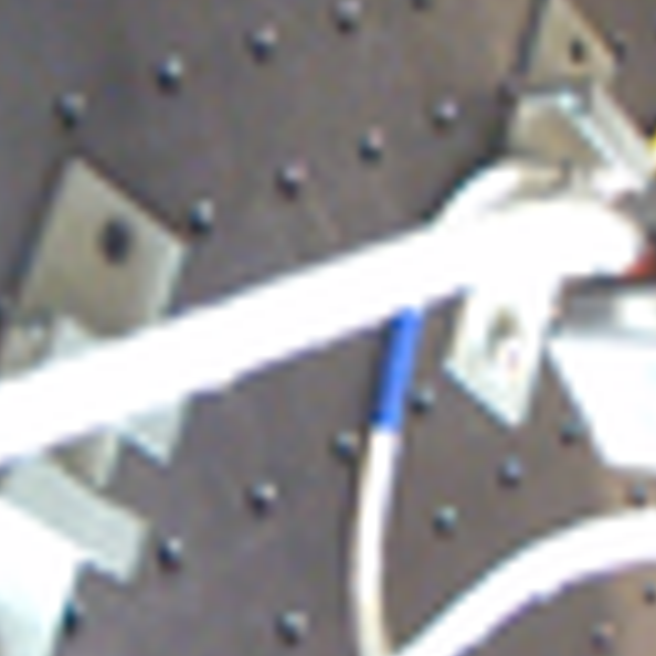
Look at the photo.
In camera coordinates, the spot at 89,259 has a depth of 0.23 meters.
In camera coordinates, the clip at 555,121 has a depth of 0.30 meters.
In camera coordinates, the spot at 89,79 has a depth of 0.23 meters.
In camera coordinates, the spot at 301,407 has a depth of 0.26 meters.
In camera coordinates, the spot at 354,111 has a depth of 0.27 meters.
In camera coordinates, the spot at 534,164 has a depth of 0.30 meters.
